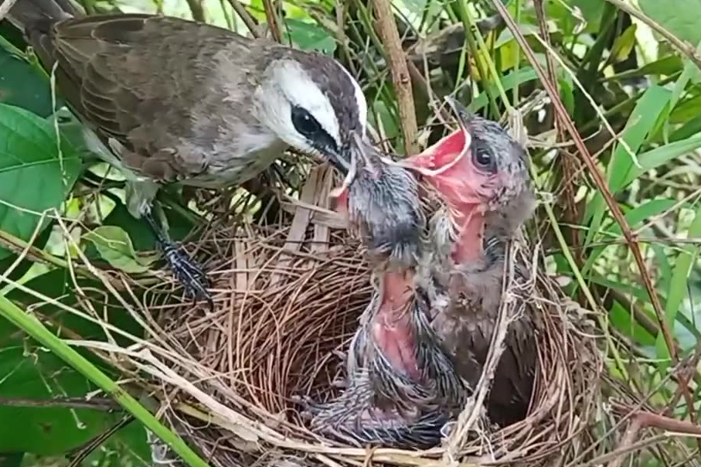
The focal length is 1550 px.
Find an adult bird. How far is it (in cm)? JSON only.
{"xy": [168, 90], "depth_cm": 53.8}
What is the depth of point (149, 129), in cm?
52.8
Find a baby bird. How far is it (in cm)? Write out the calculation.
Pixel: (480, 253)
Opposite edges: (456, 102), (498, 423)
Size in the image = sqrt((498 - 456)**2 + (423 - 102)**2) = 324 px
True size ~ 10.2 cm
Distance from the camera = focal length * true size / size in the image = 1550 * 10.2 / 324 = 48.8 cm
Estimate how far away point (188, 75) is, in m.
0.538
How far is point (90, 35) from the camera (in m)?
0.541
